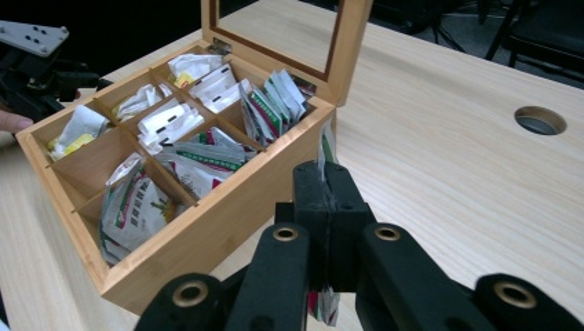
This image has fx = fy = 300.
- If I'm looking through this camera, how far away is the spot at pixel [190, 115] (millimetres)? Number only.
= 311
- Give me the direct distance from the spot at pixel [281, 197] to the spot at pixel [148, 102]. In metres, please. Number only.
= 0.194
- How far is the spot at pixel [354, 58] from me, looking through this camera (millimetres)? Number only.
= 259
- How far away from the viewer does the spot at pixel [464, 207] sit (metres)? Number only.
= 0.280
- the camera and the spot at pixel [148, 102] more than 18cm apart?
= yep
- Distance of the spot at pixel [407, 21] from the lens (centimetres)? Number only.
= 173.5
